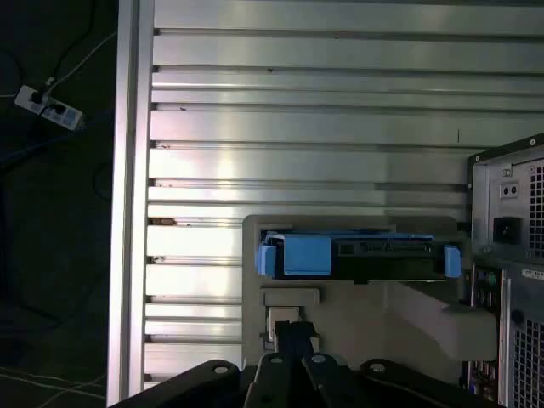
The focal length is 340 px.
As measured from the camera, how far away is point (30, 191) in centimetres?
115.8

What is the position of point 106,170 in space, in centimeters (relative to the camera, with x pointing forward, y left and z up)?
(117.2, 57.0, 13.1)

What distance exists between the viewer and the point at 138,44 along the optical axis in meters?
0.352

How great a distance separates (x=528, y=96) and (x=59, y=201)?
50.87 inches

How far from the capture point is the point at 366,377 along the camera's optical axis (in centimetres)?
10.5

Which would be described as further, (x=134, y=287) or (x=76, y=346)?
(x=76, y=346)

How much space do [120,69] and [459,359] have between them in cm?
38.7

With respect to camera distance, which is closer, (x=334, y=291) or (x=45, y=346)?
(x=334, y=291)

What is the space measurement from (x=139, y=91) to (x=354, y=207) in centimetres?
25.4

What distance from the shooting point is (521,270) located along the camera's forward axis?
0.887 ft

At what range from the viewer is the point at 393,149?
351 millimetres

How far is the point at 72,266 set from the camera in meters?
1.157

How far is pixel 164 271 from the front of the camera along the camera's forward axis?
1.135 feet

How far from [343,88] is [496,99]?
0.163 m

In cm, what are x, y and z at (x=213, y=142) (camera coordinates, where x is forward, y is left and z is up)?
(35.2, 5.9, 6.8)

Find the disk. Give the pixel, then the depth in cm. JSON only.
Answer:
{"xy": [361, 256], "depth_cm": 19.2}

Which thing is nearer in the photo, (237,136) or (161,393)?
(161,393)

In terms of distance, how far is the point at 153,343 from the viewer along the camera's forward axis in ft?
1.126
